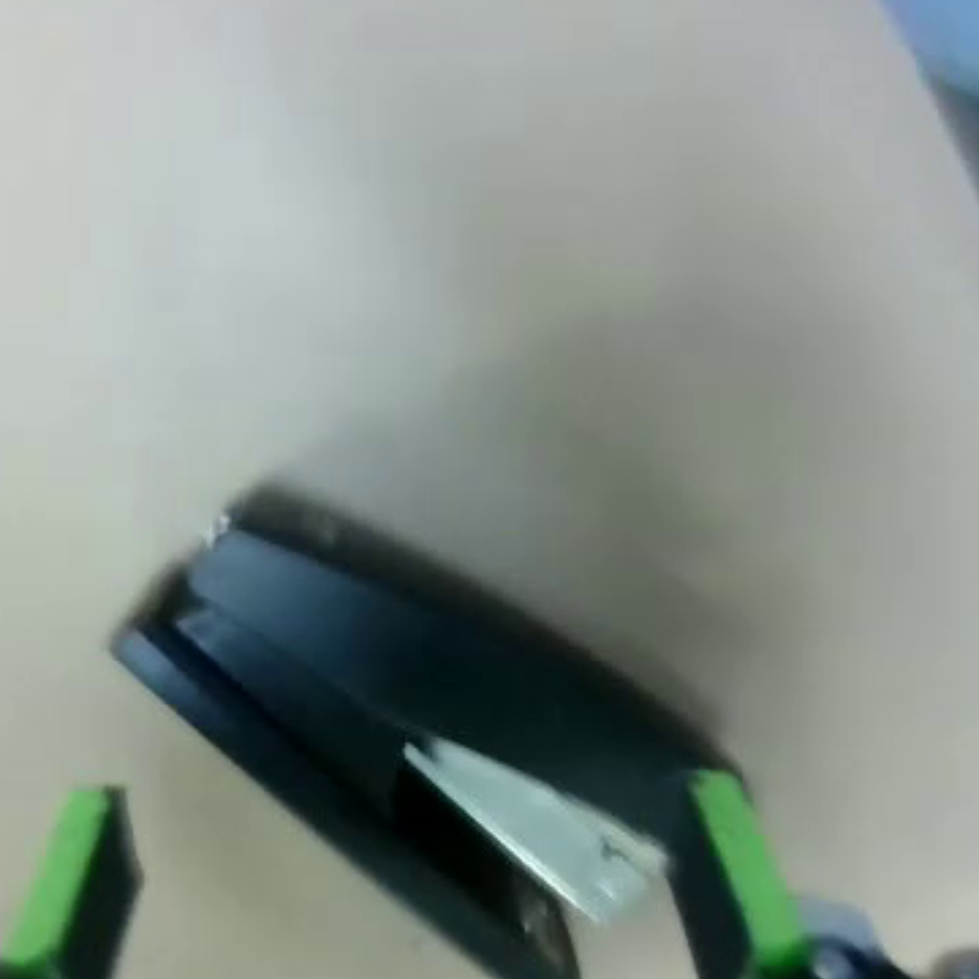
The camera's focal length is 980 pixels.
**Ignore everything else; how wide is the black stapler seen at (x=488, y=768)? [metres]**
0.056 metres

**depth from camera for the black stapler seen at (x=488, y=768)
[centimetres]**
17.2 centimetres

